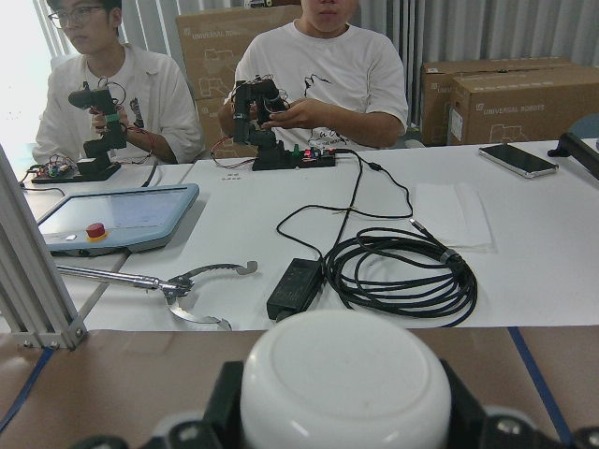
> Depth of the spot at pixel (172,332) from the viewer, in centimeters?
46.8 cm
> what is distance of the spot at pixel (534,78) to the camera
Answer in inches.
93.5 in
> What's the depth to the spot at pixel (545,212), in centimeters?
74.8 cm
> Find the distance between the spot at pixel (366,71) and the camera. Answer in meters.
1.303 m
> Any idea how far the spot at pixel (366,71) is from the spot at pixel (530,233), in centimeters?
78.7 cm
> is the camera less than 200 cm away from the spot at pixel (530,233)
yes
